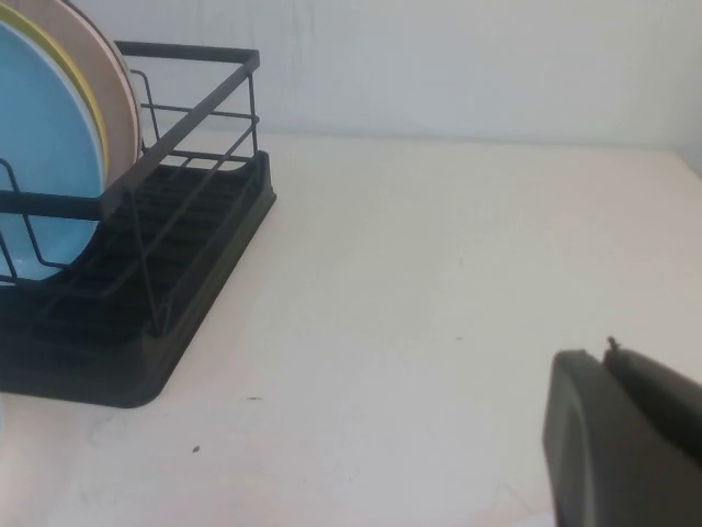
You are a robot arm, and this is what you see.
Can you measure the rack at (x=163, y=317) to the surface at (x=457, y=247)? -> Around 25.6 cm.
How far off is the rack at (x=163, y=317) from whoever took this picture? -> Around 40.8 cm.
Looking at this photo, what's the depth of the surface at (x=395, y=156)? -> Around 72.8 cm.
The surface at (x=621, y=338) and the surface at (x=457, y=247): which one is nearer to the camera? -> The surface at (x=621, y=338).
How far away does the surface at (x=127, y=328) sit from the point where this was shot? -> Around 38.7 cm.
